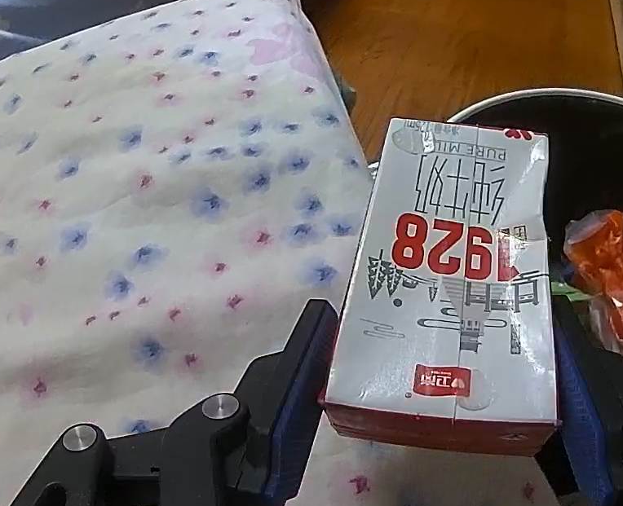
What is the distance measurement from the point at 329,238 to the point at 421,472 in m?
0.104

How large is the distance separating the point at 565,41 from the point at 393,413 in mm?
1380

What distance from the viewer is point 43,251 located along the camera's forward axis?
0.768ft

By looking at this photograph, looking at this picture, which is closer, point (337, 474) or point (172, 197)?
point (337, 474)

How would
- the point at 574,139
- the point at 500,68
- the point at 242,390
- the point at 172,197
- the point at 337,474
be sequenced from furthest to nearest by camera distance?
the point at 500,68, the point at 574,139, the point at 172,197, the point at 337,474, the point at 242,390

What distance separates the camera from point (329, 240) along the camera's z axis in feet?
0.718

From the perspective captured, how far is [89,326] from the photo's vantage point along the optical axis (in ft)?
0.676

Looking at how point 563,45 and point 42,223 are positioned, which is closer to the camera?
point 42,223

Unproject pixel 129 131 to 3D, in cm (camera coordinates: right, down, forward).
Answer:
(-10.8, -6.5, 27.8)

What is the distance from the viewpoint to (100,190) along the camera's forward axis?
253 millimetres

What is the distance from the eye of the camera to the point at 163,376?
0.190 metres

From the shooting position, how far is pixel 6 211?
25.5 cm

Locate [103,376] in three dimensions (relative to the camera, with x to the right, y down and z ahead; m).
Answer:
(-0.086, 0.051, 0.192)

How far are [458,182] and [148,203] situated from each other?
171 millimetres

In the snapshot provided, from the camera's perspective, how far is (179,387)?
187mm

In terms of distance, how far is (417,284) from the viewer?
106 mm

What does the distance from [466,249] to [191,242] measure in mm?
147

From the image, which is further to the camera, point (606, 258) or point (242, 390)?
point (606, 258)

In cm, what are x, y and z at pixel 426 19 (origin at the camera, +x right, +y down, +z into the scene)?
(29.2, -62.9, 125.2)

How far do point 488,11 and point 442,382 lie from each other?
144.0cm

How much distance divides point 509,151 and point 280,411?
0.083 meters

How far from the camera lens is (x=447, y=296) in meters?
0.104

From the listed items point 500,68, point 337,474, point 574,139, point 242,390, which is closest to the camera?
point 242,390
